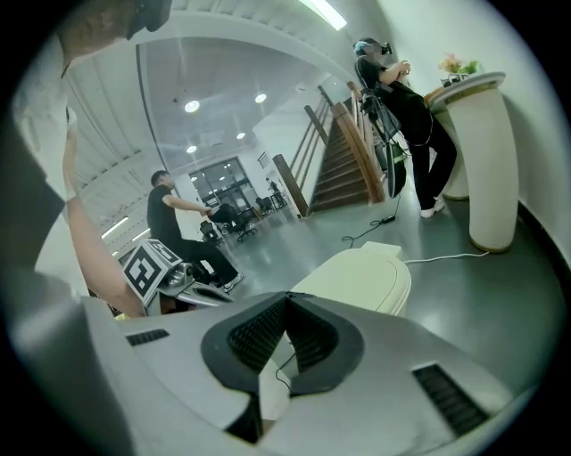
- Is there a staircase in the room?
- Yes, there is a staircase toward the back of the room.
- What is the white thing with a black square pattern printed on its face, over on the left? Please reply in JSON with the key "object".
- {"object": "cube with a fiducial marker"}
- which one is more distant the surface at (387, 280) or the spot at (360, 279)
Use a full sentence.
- Out of the surface at (387, 280) and the spot at (360, 279), the one further from the camera is the spot at (360, 279).
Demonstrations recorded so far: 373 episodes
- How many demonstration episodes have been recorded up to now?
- So far, 373 episodes have been recorded.
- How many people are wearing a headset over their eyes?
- Just one
